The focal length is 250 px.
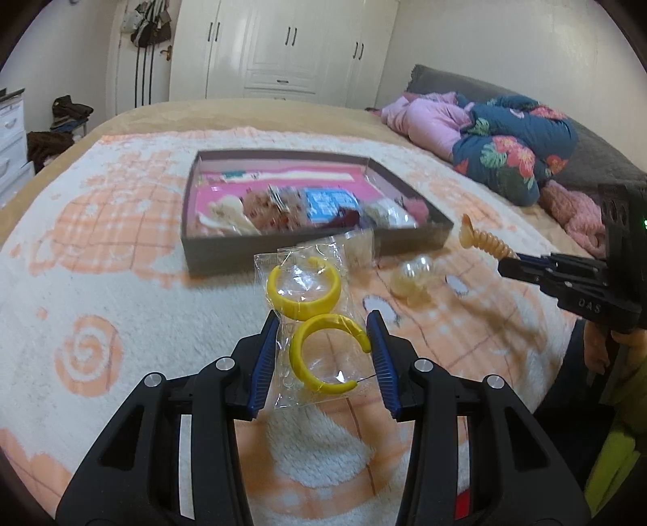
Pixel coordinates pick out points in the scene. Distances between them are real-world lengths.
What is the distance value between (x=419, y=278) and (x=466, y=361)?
0.272ft

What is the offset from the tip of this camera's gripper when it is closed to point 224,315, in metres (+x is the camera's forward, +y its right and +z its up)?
(0.032, -0.069, -0.006)

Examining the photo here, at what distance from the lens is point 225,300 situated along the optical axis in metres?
0.175

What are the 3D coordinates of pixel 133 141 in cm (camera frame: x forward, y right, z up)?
(43.1, -46.8, 28.8)

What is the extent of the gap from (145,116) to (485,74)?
2.320 meters

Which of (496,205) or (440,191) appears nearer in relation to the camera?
(440,191)

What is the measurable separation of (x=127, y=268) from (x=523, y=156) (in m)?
0.933

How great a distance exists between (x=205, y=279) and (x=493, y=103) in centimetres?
151.5

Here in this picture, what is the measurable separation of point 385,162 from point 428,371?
0.540m

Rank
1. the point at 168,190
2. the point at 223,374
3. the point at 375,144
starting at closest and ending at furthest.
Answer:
the point at 223,374, the point at 168,190, the point at 375,144

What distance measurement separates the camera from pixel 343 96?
8.094 ft

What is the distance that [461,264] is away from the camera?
27.9cm

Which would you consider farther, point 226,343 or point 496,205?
point 496,205

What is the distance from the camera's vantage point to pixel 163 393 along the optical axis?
5.7 centimetres

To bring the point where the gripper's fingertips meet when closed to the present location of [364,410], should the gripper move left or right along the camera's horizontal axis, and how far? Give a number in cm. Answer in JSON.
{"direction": "right", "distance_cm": 2.5}

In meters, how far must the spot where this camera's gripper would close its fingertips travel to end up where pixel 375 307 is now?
0.082

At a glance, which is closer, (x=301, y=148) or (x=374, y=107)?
(x=301, y=148)

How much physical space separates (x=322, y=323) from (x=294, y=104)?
1.526 m

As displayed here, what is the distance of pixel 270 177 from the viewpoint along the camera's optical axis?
14.12 inches

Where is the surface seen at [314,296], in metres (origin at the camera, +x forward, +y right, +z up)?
(0.118, -0.004, -0.018)

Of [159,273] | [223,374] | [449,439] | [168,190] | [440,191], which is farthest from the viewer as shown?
[440,191]

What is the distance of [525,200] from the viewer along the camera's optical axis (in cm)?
60.1

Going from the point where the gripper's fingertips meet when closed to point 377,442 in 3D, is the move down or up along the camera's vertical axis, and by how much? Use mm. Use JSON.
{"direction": "down", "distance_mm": 73}

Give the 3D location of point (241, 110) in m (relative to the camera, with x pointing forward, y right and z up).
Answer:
(0.869, -0.341, 0.613)

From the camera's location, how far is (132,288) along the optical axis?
0.157 metres

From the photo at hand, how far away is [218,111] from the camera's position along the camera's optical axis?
2.693 ft

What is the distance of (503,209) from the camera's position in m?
0.514
